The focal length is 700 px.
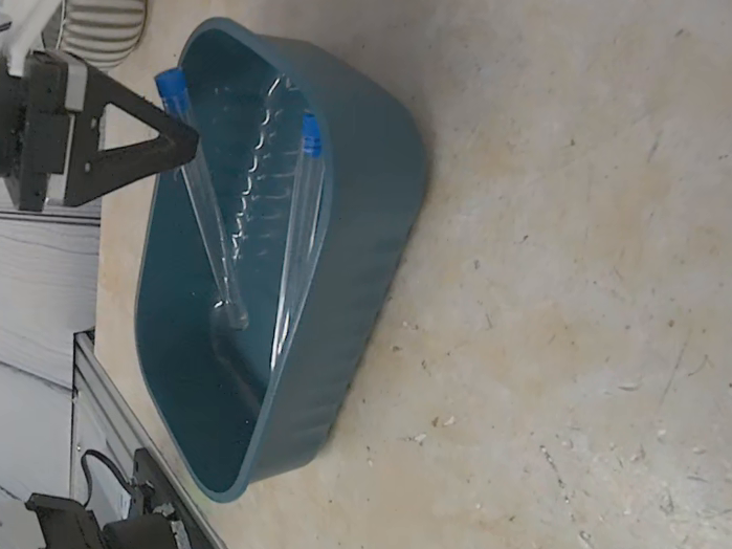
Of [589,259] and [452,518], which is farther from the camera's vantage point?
[452,518]

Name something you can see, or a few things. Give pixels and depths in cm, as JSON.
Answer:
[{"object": "held test tube", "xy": [209, 223], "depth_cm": 46.7}]

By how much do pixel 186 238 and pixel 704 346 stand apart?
28.7 cm

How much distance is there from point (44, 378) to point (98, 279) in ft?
0.479

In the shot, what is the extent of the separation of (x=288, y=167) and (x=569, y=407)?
0.195 meters

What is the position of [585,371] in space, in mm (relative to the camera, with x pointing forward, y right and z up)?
(311, 74, -34)

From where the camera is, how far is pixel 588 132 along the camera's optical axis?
30.0 cm

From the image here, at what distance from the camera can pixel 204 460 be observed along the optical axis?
42.5 cm

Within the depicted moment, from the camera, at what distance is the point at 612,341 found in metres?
0.302

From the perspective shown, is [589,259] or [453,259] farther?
[453,259]

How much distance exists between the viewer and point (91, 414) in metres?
0.741

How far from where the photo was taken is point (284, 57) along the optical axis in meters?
0.324

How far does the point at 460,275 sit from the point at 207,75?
0.173 m

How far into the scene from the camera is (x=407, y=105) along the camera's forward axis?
0.362 meters

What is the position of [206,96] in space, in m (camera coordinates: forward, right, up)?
(0.412, -0.093, 0.098)

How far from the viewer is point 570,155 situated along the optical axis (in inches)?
12.04

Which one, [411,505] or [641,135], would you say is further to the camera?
[411,505]

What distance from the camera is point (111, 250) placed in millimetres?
677
